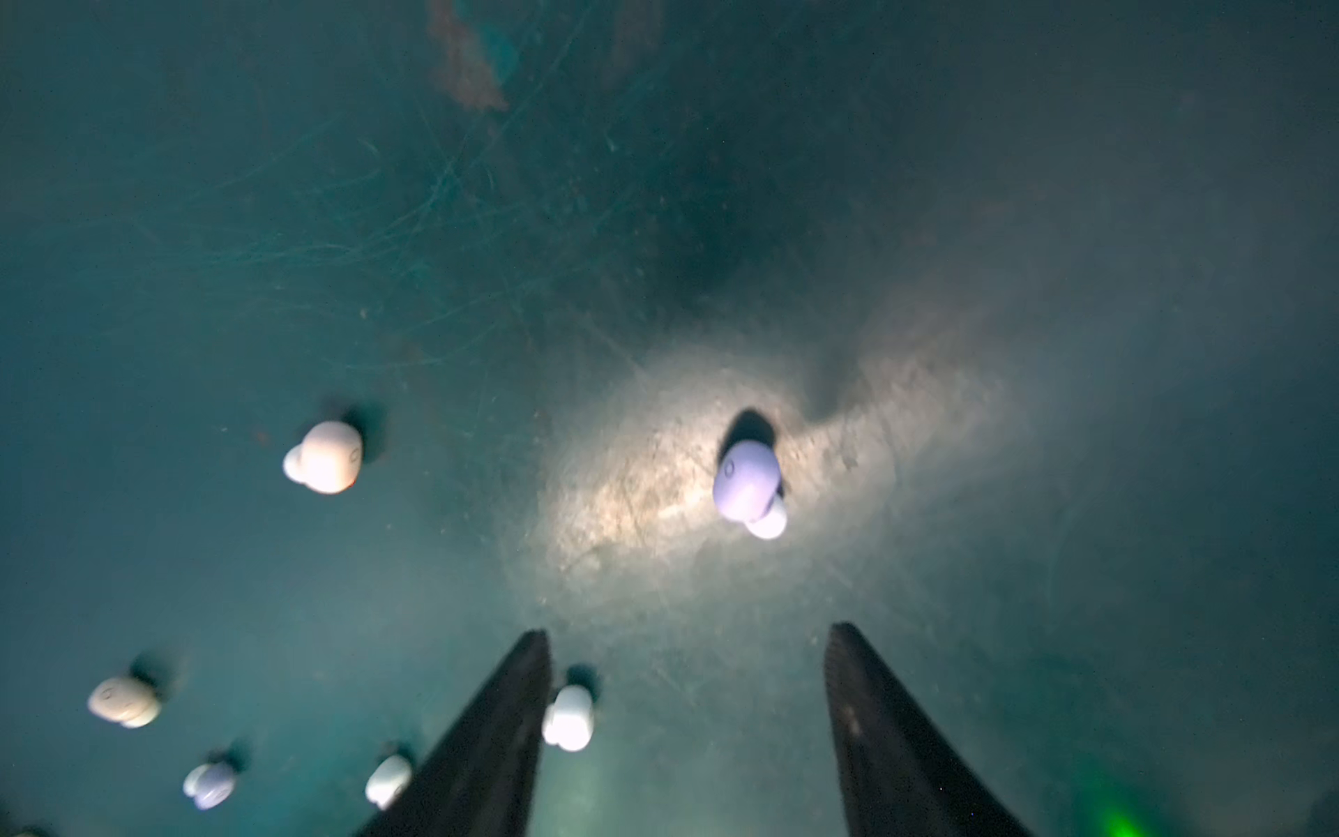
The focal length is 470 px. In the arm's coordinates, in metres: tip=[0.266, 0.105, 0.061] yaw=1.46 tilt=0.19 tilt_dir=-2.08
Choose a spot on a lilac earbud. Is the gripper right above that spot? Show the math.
Lilac earbud: pixel (750, 485)
Where the gripper would land: (698, 494)
Gap right in the image ≈ 0.014 m
Gap up in the image ≈ 0.016 m
Image right, in the arm's axes = (cos(yaw), sin(yaw)) = (cos(1.46), sin(1.46)) = (0.111, 0.994)
Image up, in the arm's axes = (-sin(yaw), cos(yaw)) = (-0.994, 0.111)
Move = gap right · image right + gap up · image up = 0.014 · (0.111, 0.994) + 0.016 · (-0.994, 0.111) = (-0.014, 0.016) m
New position = tip + move = (0.266, 0.105) + (-0.014, 0.016) = (0.252, 0.121) m
Length of the move = √((-0.014)² + 0.016²) = 0.021 m
Lined up (within 0.02 m)? 0.021 ≥ 0.02, so no
